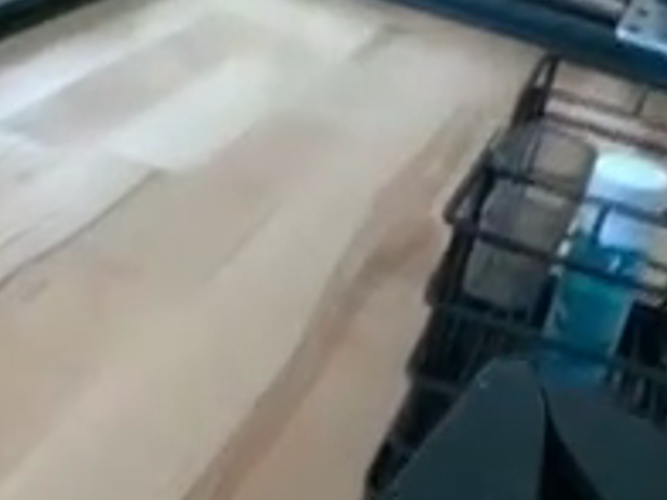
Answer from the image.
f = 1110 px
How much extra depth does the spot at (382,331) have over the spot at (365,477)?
8.9 centimetres

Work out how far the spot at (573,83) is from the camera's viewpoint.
70.3 centimetres

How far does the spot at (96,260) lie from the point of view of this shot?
42.9 centimetres

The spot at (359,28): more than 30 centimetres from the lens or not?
yep

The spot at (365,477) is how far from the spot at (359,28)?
42.9 centimetres

